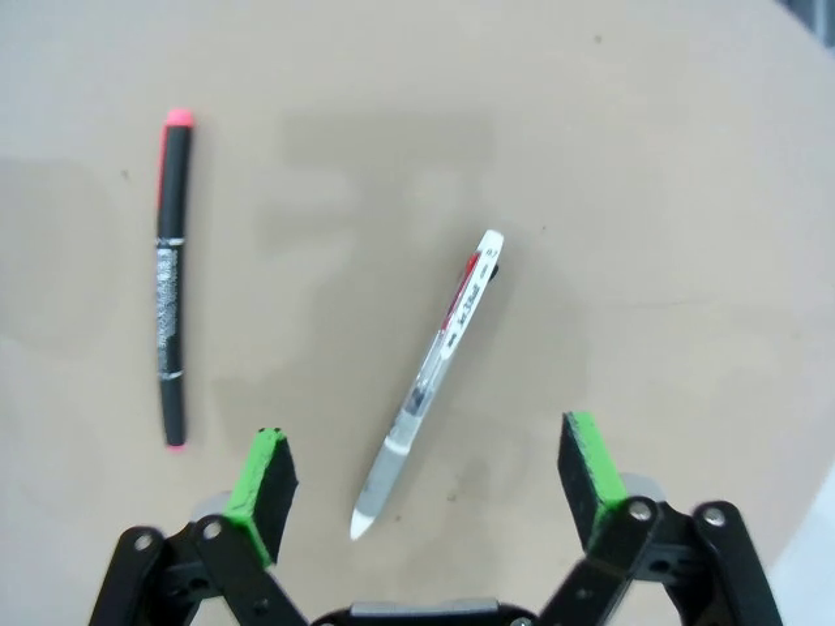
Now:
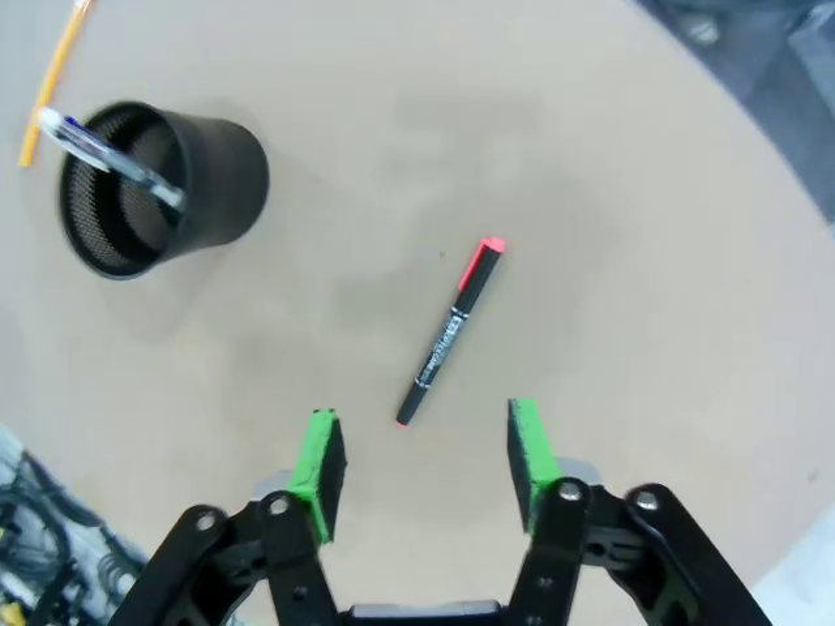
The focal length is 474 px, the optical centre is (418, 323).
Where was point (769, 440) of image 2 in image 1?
[777, 267]
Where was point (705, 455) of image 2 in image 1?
[691, 325]
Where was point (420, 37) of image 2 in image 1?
out of view
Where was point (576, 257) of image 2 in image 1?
[311, 86]
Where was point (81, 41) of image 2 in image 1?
out of view
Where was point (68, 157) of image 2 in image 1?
out of view
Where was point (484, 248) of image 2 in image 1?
[165, 134]
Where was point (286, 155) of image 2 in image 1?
out of view
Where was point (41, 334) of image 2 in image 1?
out of view
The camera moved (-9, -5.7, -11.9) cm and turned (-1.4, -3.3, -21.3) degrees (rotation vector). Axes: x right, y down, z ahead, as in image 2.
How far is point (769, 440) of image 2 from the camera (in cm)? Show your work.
Match in image 1: (777, 267)
Lens distortion: too large to triangulate
Depth by eye ≈ 30.3 cm
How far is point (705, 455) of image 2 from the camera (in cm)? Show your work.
Match in image 1: (691, 325)
Lens distortion: too large to triangulate
Depth by eye ≈ 30.7 cm
